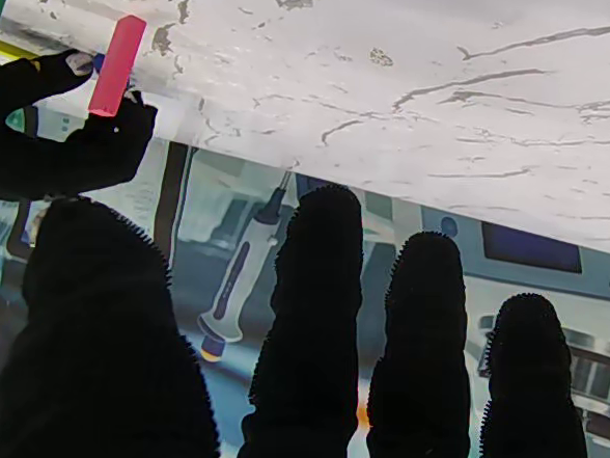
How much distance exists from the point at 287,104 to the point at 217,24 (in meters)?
0.10

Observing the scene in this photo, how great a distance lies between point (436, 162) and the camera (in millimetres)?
351

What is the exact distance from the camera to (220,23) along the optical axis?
9.23 inches

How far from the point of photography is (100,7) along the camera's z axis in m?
0.28

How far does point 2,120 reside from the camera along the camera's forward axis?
362 millimetres

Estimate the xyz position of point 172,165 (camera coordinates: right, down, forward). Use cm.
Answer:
(-20.1, -9.9, 97.0)

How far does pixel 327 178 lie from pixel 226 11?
1.359 feet

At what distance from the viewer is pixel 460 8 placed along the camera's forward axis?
0.483ft

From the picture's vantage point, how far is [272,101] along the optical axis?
0.34m

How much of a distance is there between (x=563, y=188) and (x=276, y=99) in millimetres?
171

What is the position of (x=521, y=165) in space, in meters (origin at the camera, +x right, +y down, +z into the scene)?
(0.113, -0.034, 0.283)

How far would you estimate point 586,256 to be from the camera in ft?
2.14

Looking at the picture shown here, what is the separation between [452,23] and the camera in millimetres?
157

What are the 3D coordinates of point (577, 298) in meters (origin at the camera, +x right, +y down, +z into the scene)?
(0.335, 0.085, 0.647)

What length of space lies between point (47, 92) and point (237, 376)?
549mm

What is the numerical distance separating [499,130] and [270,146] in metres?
0.32

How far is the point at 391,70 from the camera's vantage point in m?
0.21
